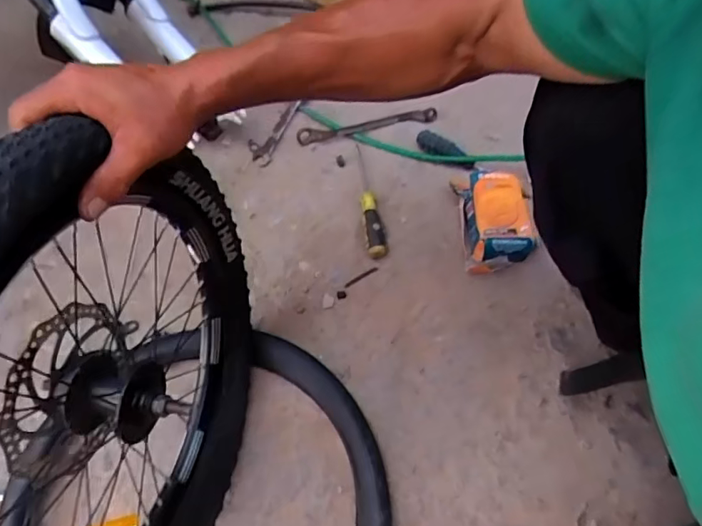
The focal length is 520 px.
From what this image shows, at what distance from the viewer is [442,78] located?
420 millimetres

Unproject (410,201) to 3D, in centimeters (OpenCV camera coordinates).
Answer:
(9.1, -9.4, 79.0)

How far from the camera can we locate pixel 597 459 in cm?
62.7

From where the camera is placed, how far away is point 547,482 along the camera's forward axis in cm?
62.2

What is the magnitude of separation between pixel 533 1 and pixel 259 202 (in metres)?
0.529

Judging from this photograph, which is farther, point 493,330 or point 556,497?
point 493,330

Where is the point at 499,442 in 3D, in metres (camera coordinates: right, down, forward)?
(0.185, 0.223, 0.647)

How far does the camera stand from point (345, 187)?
0.804 metres

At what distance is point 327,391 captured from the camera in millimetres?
658

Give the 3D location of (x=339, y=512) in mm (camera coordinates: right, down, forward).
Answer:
(-13, 297, 617)

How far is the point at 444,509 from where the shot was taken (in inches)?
24.10

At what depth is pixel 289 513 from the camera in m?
0.616

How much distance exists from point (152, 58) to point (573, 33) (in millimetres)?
913

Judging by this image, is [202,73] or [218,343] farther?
[218,343]

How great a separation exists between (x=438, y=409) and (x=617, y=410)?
0.726 feet

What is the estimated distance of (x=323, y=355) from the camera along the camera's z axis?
2.251ft

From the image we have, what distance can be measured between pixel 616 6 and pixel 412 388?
19.05 inches

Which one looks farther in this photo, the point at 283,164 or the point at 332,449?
the point at 283,164

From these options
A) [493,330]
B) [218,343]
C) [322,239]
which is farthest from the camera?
[322,239]

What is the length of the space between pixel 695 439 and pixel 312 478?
442 millimetres

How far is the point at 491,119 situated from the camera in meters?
0.897

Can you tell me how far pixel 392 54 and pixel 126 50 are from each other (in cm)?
77.3

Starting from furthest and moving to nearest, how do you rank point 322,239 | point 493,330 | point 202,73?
point 322,239 → point 493,330 → point 202,73
